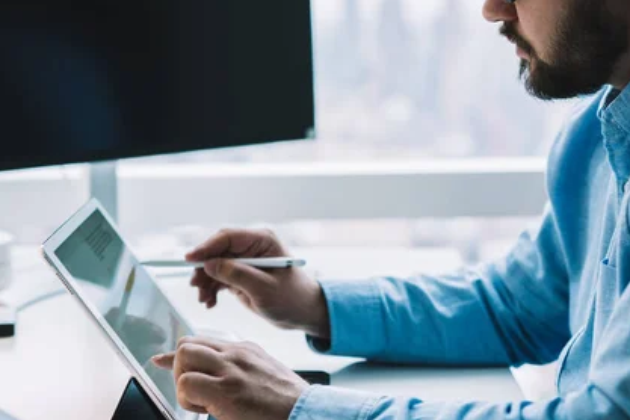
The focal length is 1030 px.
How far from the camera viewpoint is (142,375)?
0.94 m

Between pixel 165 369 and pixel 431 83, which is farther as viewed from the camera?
pixel 431 83

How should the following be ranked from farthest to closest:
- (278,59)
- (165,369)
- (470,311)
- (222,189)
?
1. (222,189)
2. (278,59)
3. (470,311)
4. (165,369)

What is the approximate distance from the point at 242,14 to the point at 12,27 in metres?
0.34

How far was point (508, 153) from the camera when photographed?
2.09 m

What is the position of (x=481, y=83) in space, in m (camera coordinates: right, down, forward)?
(0.34, -0.26, 2.10)

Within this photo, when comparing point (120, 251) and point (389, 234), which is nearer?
point (120, 251)

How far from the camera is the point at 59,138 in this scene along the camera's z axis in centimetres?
134

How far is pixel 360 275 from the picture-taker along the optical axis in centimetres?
158

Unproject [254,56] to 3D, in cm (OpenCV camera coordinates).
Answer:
(-9, -22, 150)

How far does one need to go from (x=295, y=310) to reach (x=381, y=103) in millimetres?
940

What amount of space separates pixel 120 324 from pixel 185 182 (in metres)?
0.88

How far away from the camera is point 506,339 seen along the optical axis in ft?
4.19

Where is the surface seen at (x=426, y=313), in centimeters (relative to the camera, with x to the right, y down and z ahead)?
(14, 13, 127)

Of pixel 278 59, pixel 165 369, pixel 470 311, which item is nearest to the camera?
pixel 165 369

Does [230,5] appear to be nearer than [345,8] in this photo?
Yes

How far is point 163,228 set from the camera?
6.23 ft

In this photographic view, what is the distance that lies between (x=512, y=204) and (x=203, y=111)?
74cm

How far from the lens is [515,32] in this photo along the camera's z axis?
110cm

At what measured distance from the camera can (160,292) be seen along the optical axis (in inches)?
48.6

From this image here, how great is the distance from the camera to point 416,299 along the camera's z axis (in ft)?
4.25

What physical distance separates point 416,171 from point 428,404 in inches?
42.4

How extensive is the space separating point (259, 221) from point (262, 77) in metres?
0.46
